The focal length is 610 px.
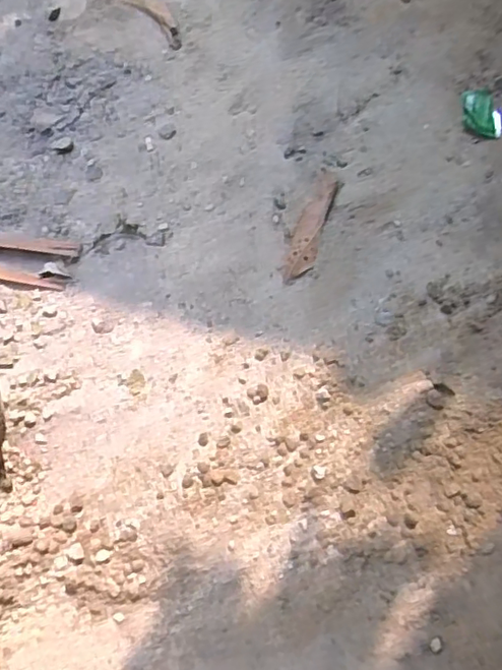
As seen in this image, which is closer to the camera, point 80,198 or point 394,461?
point 394,461

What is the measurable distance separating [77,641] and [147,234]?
2.190ft

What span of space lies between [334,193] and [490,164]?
27.1 centimetres

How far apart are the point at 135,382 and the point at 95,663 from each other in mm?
412

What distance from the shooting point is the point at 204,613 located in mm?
878

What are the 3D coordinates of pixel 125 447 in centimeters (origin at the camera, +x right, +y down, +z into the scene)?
(-19.6, 17.6, 95.5)

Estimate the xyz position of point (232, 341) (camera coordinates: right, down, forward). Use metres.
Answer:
(-0.031, 0.010, 1.016)

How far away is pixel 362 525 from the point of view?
2.934 ft

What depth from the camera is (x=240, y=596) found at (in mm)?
881

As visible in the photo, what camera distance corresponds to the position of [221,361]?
1.00 m

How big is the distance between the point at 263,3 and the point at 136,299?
28.84 inches

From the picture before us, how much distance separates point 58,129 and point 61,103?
6.6cm

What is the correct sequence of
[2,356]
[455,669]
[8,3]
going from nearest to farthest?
[455,669], [2,356], [8,3]

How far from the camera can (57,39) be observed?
1.28m

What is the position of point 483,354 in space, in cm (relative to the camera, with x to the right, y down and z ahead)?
(36.0, 3.0, 95.6)

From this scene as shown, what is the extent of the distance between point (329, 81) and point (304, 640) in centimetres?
98.1

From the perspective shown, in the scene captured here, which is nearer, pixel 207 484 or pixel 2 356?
pixel 207 484

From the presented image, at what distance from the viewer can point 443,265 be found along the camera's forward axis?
39.75 inches

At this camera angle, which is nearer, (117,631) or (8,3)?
(117,631)

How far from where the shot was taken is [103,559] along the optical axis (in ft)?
2.94

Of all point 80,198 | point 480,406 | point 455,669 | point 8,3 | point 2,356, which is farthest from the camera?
point 8,3

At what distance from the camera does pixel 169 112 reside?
1.21 metres

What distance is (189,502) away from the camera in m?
0.91
